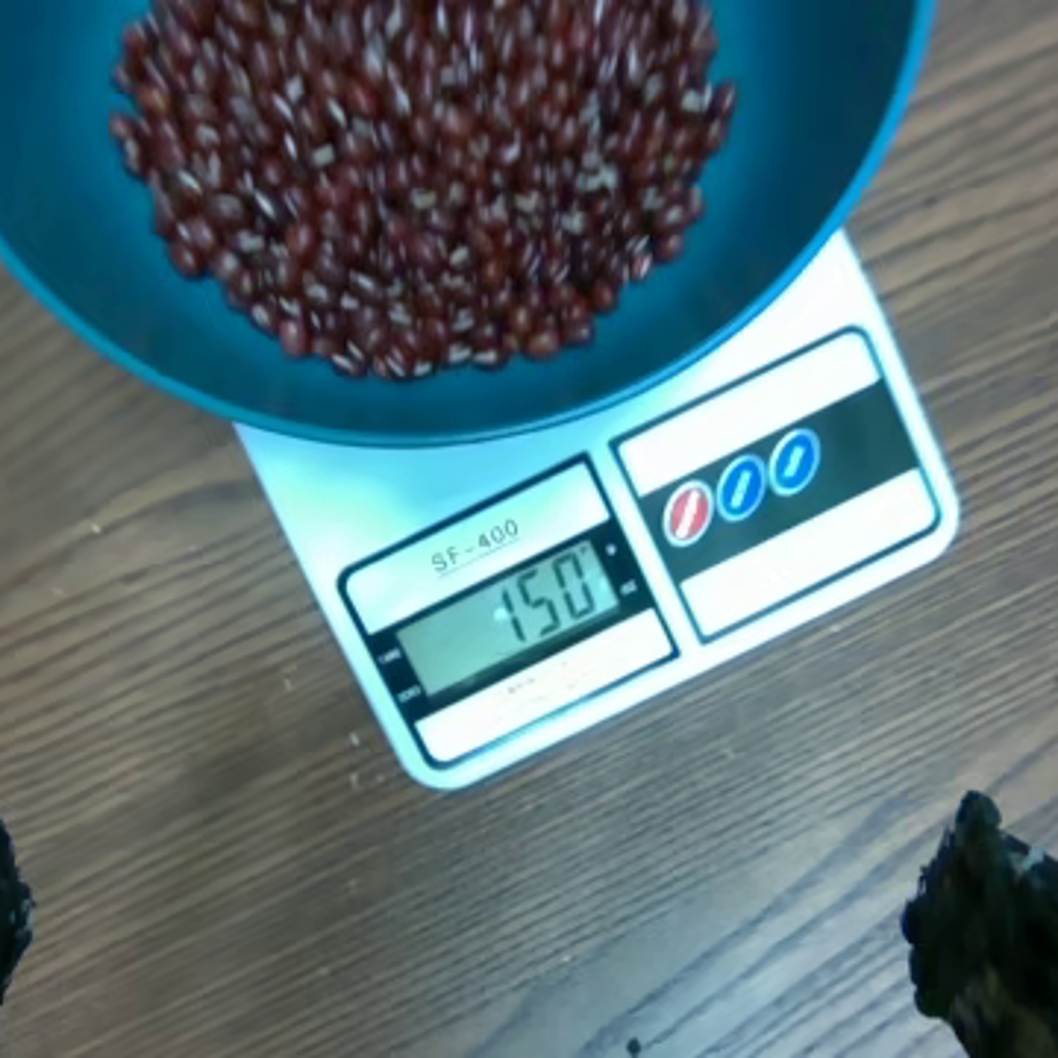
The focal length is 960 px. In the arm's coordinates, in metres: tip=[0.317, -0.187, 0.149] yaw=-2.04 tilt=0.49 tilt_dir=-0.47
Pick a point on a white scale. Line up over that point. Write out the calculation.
White scale: at (780, 515)
Spot straight below the gripper: (484, 687)
Offset right in the image ≈ 0.072 m
Offset up in the image ≈ 0.043 m
Image right, in the arm's axes = (cos(yaw), sin(yaw)) = (cos(-2.04), sin(-2.04)) = (-0.452, -0.892)
Image up, in the arm's axes = (-sin(yaw), cos(yaw)) = (0.892, -0.452)
Move = offset right × image right + offset up × image up = 0.072 × (-0.452, -0.892) + 0.043 × (0.892, -0.452) = (0.006, -0.084) m
Goal = tip + move = (0.317, -0.187) + (0.006, -0.084) = (0.323, -0.271) m
Distance to move = √(0.006² + (-0.084)²) = 0.084 m
Lined up to begin with (within 0.02 m)? 0.084 ≥ 0.02, so no
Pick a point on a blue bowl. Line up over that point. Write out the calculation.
Blue bowl: at (16, 177)
Spot straight below the gripper: (484, 687)
Offset right in the image ≈ -0.083 m
Offset up in the image ≈ 0.098 m
Image right, in the arm's axes = (cos(yaw), sin(yaw)) = (cos(-2.04), sin(-2.04)) = (-0.452, -0.892)
Image up, in the arm's axes = (-sin(yaw), cos(yaw)) = (0.892, -0.452)
Move = offset right × image right + offset up × image up = -0.083 × (-0.452, -0.892) + 0.098 × (0.892, -0.452) = (0.125, 0.030) m
Goal = tip + move = (0.317, -0.187) + (0.125, 0.030) = (0.442, -0.157) m
Distance to move = √(0.125² + 0.030²) = 0.129 m
Lined up to begin with (within 0.02 m)? 0.129 ≥ 0.02, so no
